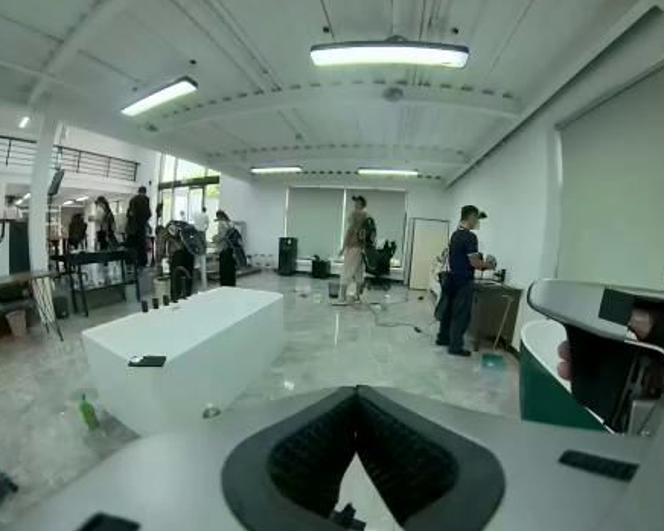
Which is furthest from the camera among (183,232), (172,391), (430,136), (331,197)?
(331,197)

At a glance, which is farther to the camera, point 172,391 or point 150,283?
point 150,283

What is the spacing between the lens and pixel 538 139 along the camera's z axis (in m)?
1.73

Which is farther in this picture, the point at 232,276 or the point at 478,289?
the point at 232,276

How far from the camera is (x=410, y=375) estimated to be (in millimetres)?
1798

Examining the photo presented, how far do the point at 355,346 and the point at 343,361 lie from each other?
0.34 m

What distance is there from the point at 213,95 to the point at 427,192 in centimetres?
442.8

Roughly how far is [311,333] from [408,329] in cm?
125.8

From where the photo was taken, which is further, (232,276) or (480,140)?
(232,276)

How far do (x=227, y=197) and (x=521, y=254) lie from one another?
604.9 centimetres

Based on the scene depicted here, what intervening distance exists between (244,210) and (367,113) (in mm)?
3854

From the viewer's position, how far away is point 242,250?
159.56 inches

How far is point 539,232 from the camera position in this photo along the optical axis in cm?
181.4

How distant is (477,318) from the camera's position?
7.175ft

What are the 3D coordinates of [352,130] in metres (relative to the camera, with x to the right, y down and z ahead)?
(0.288, -2.108, 3.285)

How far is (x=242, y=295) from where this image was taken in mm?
1992

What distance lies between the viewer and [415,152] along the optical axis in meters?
3.76

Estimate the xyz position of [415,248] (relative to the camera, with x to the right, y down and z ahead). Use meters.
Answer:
(1.876, -0.392, 5.001)

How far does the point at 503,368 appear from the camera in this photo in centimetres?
176.8

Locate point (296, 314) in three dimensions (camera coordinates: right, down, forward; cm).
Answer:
(-51.0, 68.5, 319.5)

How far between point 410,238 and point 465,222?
3011 mm

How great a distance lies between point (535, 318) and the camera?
1767 millimetres

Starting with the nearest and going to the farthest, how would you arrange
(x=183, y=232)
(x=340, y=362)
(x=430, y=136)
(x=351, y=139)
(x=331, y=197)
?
(x=340, y=362) → (x=183, y=232) → (x=430, y=136) → (x=351, y=139) → (x=331, y=197)
